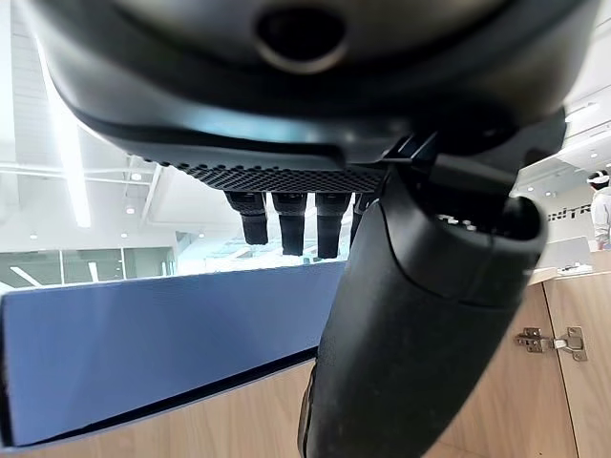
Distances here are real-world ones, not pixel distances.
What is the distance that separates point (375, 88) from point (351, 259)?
0.122 feet

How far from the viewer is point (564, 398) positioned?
19.70 inches

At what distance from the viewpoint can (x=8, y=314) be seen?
8.6 cm

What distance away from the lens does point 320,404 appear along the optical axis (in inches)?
3.16

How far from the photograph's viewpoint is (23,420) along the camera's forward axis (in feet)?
0.281

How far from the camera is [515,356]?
1.807 ft

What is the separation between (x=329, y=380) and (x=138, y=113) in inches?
2.87

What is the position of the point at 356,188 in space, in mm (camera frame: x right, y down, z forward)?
(11, -16, 88)

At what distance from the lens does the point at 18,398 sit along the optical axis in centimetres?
8.6

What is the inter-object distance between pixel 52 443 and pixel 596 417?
2.311 ft

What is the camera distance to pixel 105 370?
0.321 feet

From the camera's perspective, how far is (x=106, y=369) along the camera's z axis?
0.322 feet

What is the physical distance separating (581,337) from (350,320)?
615 mm

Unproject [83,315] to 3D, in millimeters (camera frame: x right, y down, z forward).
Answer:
(-78, 25, 96)

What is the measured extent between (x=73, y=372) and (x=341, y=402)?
88 millimetres

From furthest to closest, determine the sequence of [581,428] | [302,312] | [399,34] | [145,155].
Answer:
[581,428] → [302,312] → [145,155] → [399,34]

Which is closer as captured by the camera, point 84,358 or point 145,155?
point 145,155

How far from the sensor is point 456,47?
0.136 feet

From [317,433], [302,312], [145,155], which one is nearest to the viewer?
[145,155]

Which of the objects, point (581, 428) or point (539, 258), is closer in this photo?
point (539, 258)

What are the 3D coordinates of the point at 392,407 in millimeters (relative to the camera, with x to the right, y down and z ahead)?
(17, 39, 67)

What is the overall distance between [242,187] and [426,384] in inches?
2.95
